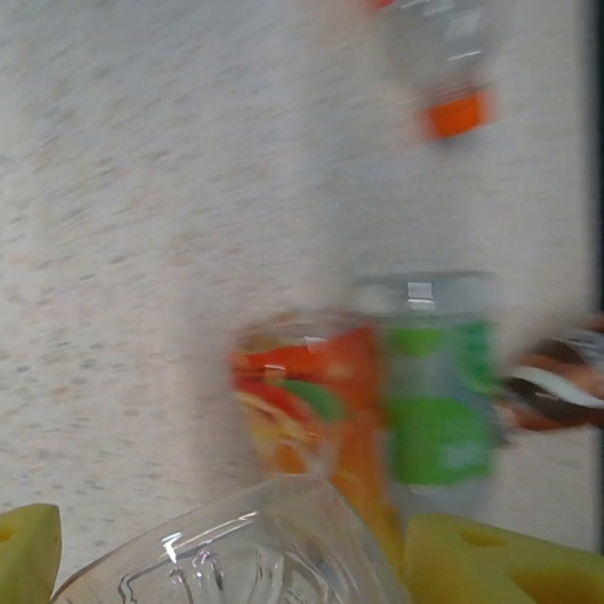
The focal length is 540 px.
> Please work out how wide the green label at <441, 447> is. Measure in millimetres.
47 millimetres
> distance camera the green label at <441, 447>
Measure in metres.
0.240 metres
